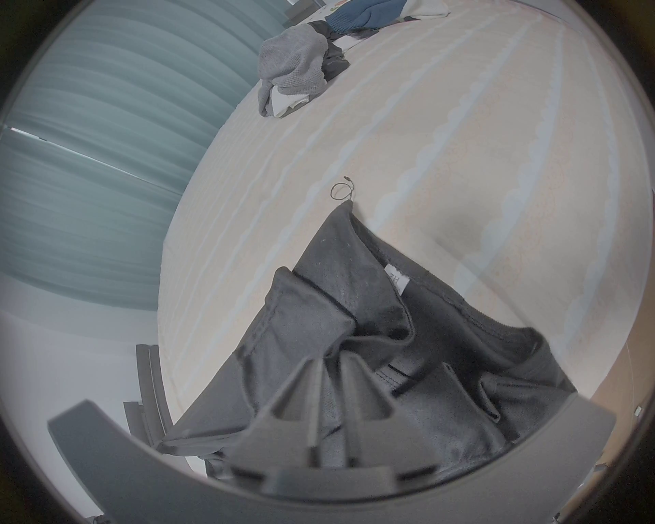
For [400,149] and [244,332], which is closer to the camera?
[400,149]

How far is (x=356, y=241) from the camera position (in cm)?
12.8

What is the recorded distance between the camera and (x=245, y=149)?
353 millimetres

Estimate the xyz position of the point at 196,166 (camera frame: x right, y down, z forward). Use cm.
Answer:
(-101.4, -75.0, 106.7)

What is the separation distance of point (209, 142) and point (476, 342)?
163.6cm

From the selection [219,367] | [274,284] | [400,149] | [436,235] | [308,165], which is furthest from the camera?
[219,367]

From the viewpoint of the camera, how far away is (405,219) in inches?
4.84

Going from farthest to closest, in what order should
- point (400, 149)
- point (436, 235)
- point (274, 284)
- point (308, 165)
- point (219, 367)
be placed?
point (219, 367), point (308, 165), point (274, 284), point (400, 149), point (436, 235)

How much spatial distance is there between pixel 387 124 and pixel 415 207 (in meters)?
0.103

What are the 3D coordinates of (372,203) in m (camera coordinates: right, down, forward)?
(0.038, -0.049, 0.141)

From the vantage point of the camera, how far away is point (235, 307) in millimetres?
224

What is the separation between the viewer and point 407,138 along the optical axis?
0.132 m

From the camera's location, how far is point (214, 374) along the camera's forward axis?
0.237 metres

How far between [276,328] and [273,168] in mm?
228

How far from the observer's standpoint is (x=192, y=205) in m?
0.580

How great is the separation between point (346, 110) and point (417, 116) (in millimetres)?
101

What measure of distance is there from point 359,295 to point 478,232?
91 mm

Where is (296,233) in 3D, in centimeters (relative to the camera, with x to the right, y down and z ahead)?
(-3.2, -3.1, 18.3)

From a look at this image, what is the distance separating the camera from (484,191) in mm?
92

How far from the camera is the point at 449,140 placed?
11.0 cm

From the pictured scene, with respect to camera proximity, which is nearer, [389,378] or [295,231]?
[389,378]

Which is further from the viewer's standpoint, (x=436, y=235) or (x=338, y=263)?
(x=338, y=263)

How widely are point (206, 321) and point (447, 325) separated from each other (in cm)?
35.4
